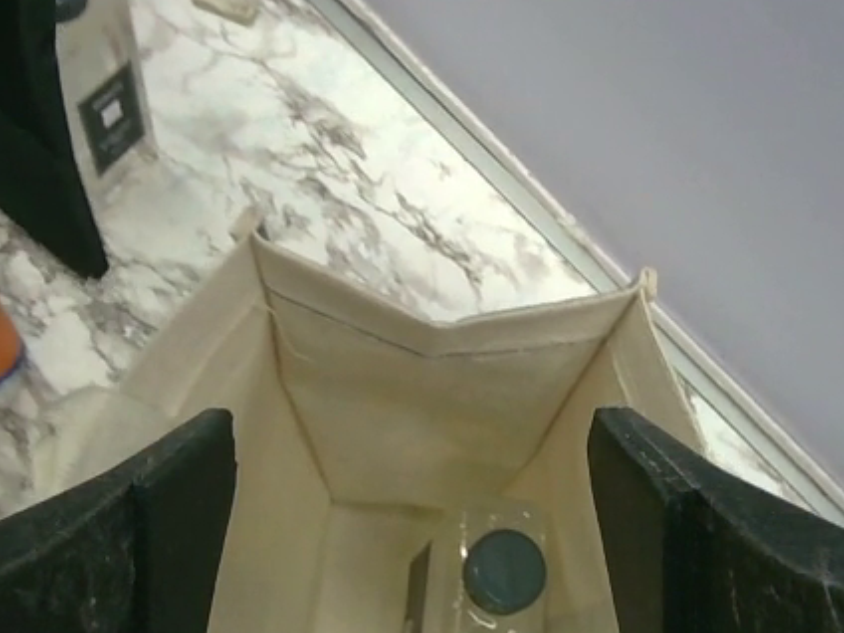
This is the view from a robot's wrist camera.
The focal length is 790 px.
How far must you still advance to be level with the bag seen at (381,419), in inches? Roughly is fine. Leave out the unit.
5

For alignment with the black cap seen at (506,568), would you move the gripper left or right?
right

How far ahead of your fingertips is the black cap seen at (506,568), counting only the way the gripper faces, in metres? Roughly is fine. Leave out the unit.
0.05

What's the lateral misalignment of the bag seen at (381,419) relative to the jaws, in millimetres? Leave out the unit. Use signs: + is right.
-25

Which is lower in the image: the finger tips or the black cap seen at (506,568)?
the black cap seen at (506,568)

